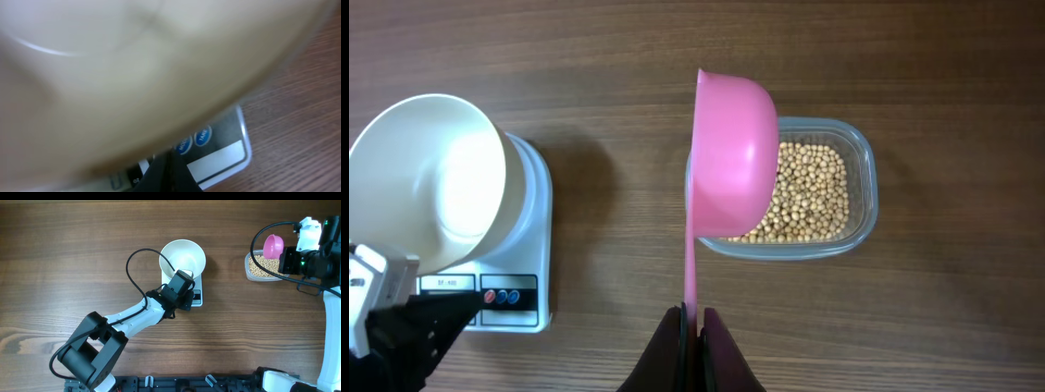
The camera depth at the tan beans at column 812, row 196 is 32.9 centimetres.
The distance separating the spot at column 643, row 92 and the tan beans at column 812, row 196 is roughly 22.3 centimetres.
The camera is separated from the spot at column 368, row 260 by 25.3 centimetres.
The camera sees the spot at column 444, row 205 at a depth of 37.8 centimetres.
